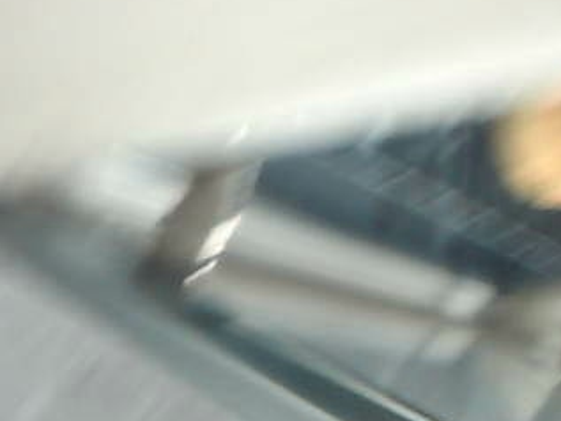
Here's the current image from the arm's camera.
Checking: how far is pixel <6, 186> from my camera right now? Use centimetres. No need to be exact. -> 15
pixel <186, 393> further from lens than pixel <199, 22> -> Yes
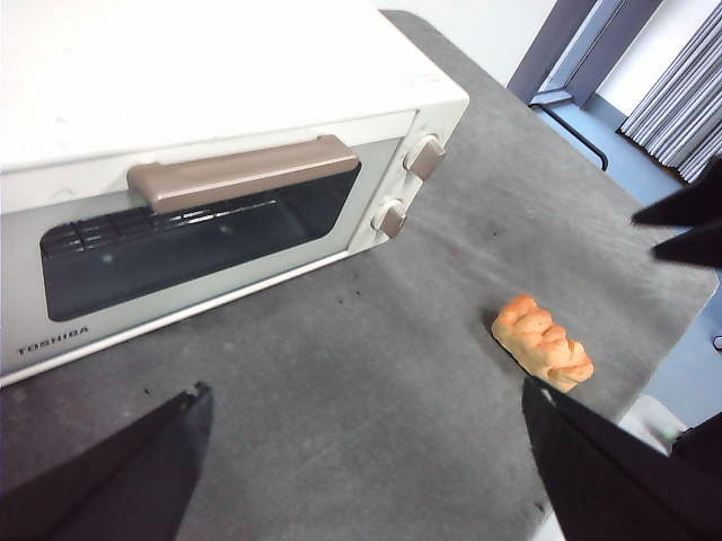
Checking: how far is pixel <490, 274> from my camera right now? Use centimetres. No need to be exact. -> 62
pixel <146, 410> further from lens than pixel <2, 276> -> Yes
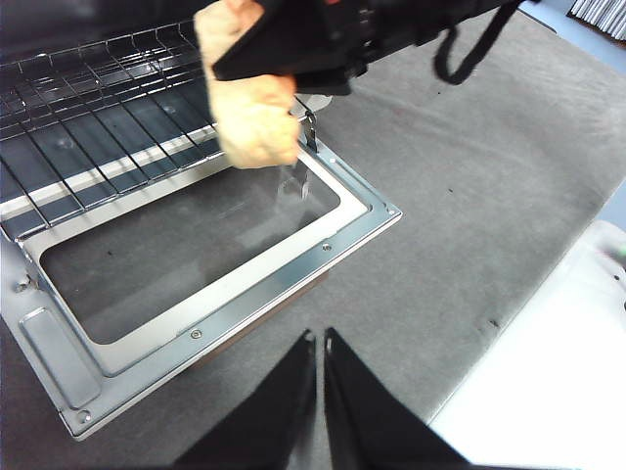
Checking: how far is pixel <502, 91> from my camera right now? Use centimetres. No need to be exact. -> 65
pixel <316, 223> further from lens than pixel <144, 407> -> Yes
